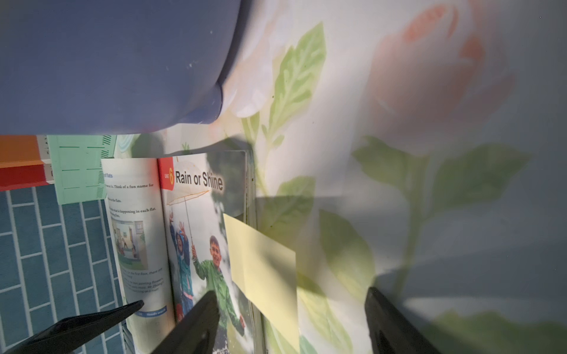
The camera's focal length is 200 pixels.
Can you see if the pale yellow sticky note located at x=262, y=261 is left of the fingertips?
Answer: Yes.
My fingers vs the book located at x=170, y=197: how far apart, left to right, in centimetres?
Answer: 12.9 centimetres left.
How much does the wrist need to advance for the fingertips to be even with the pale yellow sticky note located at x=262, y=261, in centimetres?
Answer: Approx. 3.0 centimetres.
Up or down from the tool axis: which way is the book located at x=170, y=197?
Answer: Down.
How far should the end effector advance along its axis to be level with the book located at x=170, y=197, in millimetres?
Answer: Approx. 127 millimetres.
